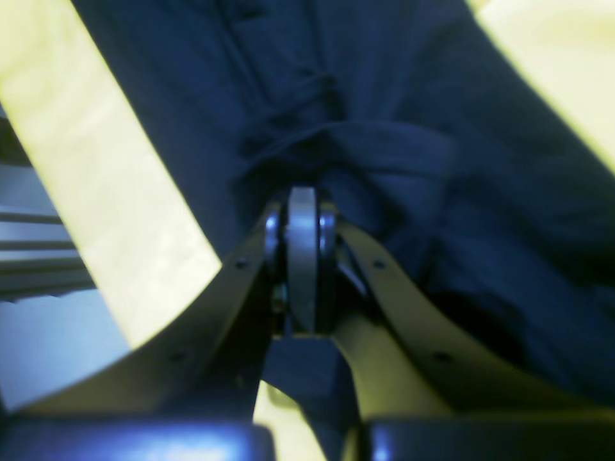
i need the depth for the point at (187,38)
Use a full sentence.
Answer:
The point at (187,38) appears at a camera distance of 247 mm.
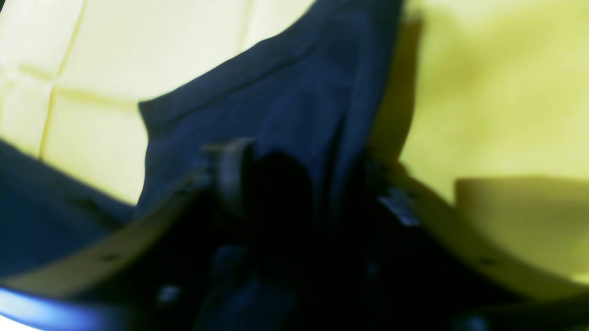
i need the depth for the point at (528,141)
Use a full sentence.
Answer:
The point at (528,141) appears at a camera distance of 101 mm.
